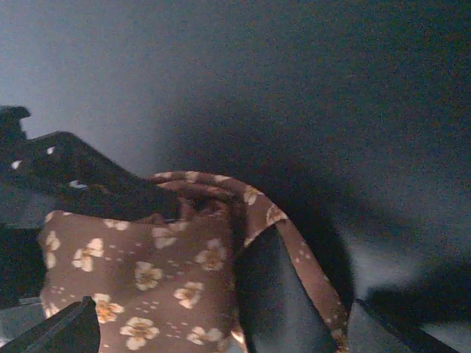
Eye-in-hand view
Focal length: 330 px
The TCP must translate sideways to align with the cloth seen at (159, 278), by 0.8 inches to the left.
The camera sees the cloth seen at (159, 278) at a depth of 4.3 inches.
